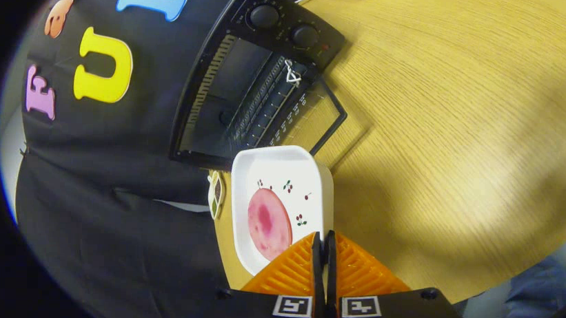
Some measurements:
What distance is the spot at pixel (319,142) from the camera at? A rough figure will do. Tell me briefly. -> 24 cm from the camera.
From the camera, how far is the spot at pixel (402,100)? A rough figure will do. Tell me briefly. -> Close to 21 cm.
What distance separates the spot at pixel (385,199) from the camera? A rough figure will do. Tell me briefly. -> Somewhere near 21 cm.
I need the actual distance from the spot at pixel (447,79) to the spot at pixel (402,100), not the on-screen one. A rough figure will do. Tell me briefly. -> Somewhere around 6 cm.
